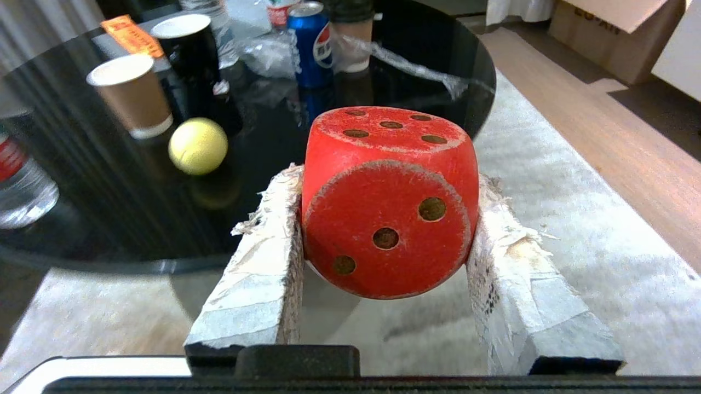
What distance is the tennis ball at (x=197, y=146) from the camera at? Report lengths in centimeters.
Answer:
The depth is 40.8 centimeters.
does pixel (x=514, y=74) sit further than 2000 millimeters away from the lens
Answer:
no
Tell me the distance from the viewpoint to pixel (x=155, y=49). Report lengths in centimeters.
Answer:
Maybe 70.7 centimeters.
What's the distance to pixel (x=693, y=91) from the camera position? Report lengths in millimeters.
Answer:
I'd estimate 1060 millimeters.
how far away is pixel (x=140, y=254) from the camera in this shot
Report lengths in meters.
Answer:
The depth is 0.364 meters.
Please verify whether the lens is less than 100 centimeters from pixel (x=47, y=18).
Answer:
no
